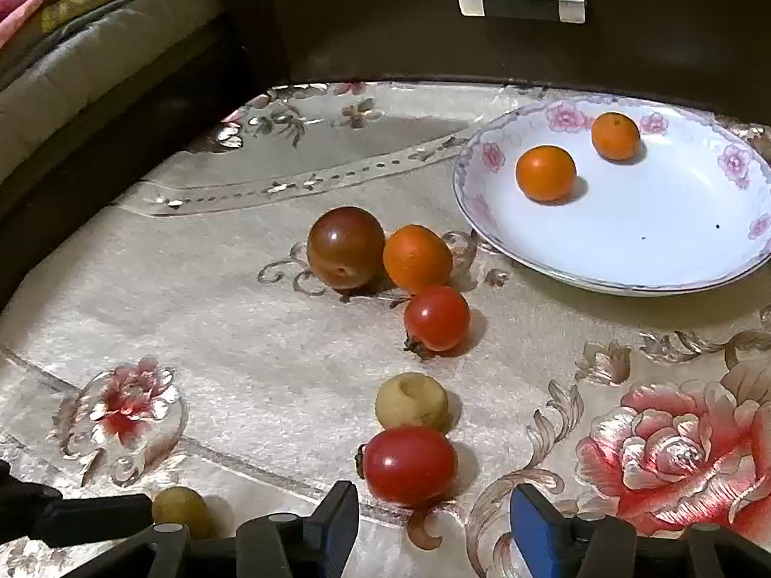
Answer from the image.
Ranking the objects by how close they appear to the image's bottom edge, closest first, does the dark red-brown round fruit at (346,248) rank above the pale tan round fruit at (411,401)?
no

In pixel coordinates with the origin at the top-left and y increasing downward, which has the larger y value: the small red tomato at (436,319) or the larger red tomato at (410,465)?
the larger red tomato

